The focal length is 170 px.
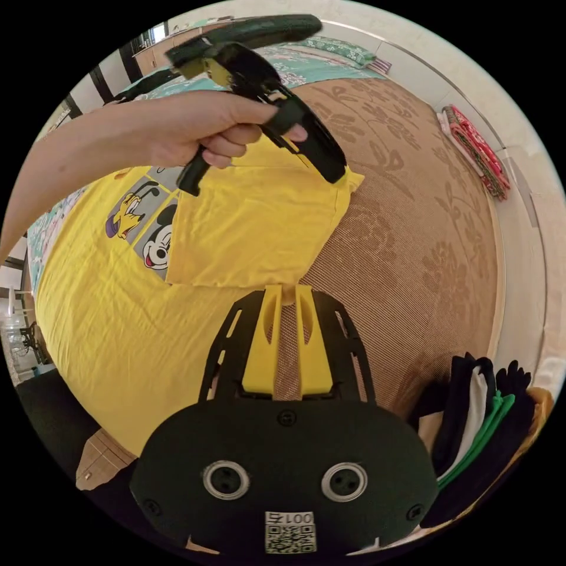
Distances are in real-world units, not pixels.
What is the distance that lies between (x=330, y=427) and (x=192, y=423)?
1.80 inches

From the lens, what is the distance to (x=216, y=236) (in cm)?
15.4

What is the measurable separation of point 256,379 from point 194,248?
145mm

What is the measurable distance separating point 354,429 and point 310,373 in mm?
29

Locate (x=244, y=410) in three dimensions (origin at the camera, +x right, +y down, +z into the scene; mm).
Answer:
(-14, 41, 46)

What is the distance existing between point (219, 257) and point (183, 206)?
0.081m

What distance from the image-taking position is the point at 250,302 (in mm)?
101

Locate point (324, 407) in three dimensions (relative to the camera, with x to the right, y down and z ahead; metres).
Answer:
(0.013, 0.040, 0.047)

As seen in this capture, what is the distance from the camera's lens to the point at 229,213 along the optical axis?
0.158 meters

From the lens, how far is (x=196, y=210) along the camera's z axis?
0.512 ft

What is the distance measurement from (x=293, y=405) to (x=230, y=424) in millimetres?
22

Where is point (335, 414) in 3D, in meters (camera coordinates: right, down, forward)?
(0.016, 0.042, 0.045)

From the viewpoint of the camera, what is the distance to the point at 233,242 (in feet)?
0.507

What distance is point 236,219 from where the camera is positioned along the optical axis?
159 mm

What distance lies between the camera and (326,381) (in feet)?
0.200

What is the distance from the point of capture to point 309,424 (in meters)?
0.042

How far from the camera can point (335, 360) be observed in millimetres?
69
